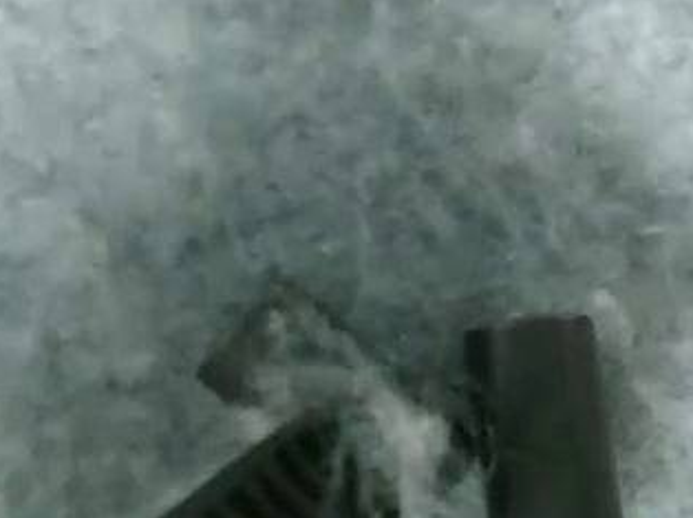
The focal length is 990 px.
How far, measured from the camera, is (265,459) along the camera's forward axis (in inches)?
4.25

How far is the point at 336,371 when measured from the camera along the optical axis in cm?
13.1

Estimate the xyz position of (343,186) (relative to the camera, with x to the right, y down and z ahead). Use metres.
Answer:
(0.000, -0.010, 0.140)

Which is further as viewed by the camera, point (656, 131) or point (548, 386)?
point (656, 131)

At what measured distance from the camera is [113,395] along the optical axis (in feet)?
0.440

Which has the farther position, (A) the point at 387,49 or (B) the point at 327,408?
(A) the point at 387,49

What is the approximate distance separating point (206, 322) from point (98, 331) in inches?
0.53

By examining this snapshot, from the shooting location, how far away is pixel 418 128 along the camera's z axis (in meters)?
0.143

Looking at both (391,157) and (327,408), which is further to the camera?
(391,157)

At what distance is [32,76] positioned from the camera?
140 mm

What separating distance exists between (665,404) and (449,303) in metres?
0.034

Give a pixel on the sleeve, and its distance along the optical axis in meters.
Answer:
[546,450], 0.123 meters

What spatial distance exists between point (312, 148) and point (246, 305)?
24 millimetres

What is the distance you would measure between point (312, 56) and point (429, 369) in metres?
0.048

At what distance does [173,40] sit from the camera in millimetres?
142

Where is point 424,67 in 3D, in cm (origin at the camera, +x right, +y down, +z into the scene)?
(1.1, -2.8, 14.4)

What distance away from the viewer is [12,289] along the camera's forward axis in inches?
5.33

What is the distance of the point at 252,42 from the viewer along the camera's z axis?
14.3 cm
